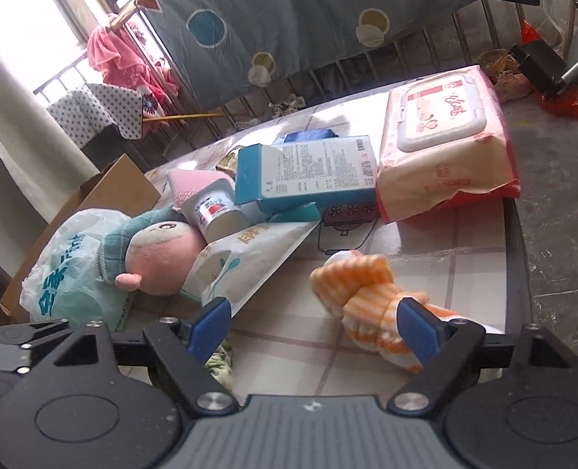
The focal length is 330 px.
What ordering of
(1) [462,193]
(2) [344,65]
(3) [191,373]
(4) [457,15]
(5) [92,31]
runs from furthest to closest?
(5) [92,31] > (2) [344,65] > (4) [457,15] > (1) [462,193] > (3) [191,373]

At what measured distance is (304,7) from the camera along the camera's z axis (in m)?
1.230

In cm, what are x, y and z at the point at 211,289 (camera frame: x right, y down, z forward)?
(-6.5, 4.6, 27.3)

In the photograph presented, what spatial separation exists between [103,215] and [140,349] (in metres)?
0.407

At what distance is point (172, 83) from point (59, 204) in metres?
1.346

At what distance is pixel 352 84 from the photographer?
59.65 inches

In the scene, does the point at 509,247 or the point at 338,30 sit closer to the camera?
the point at 509,247

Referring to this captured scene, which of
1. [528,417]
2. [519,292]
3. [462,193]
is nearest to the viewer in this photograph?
[528,417]

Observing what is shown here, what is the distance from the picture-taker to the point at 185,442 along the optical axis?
47mm

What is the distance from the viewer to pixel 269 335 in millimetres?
254

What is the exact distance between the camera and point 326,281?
0.205 metres

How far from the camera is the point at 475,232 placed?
0.724 ft

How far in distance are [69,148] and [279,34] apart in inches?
42.10

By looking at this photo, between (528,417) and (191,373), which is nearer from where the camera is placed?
(528,417)

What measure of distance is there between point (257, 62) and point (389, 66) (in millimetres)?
666

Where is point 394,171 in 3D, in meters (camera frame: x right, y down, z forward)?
(0.077, -0.047, 0.233)

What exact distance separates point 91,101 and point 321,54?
3.594 feet

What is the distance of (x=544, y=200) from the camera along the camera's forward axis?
2.275 feet

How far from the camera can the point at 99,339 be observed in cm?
7.6

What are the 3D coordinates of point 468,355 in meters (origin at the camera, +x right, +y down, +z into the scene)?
(0.043, 0.030, 0.068)

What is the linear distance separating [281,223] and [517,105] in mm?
1085

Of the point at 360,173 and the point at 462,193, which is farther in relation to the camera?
the point at 360,173

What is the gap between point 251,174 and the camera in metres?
0.308
